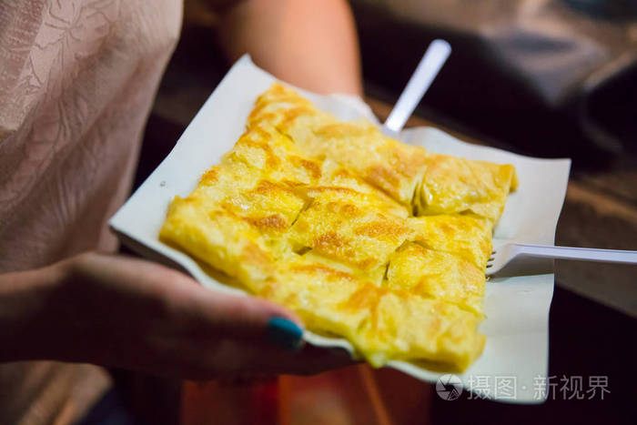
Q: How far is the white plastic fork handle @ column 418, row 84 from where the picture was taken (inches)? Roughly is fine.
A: 21 inches
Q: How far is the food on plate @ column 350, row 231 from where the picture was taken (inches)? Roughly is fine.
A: 16 inches
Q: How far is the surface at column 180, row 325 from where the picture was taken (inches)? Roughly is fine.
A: 15 inches
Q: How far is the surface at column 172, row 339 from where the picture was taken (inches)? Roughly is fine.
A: 15 inches
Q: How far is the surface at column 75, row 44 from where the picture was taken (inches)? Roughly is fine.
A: 17 inches
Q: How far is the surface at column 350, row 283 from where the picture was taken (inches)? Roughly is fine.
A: 16 inches
